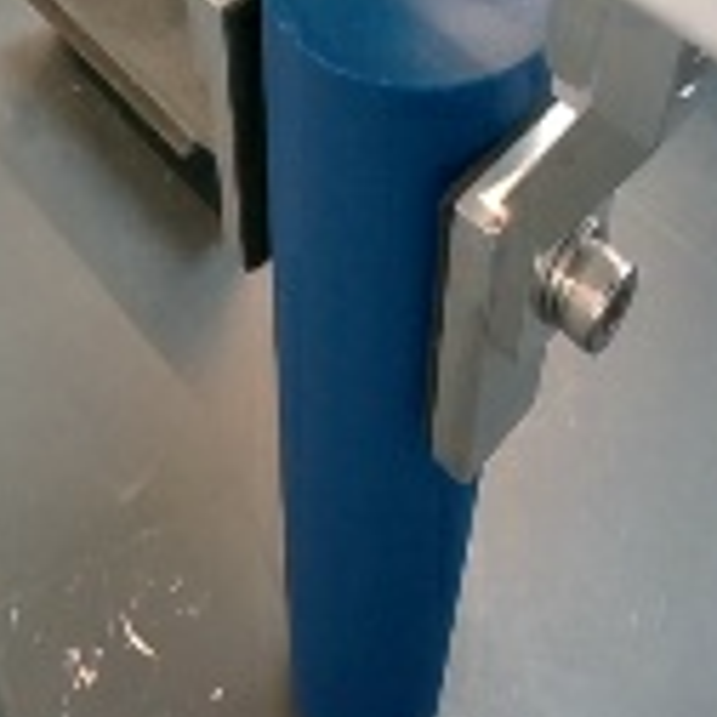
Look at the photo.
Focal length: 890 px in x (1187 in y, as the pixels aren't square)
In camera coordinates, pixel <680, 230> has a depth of thirty-two centimetres.
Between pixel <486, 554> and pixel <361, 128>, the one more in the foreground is pixel <361, 128>.
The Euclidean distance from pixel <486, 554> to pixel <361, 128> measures sixteen centimetres.
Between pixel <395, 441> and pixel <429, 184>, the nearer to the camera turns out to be pixel <429, 184>.
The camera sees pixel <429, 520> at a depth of sixteen centimetres.
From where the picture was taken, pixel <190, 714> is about twenty-two centimetres away.
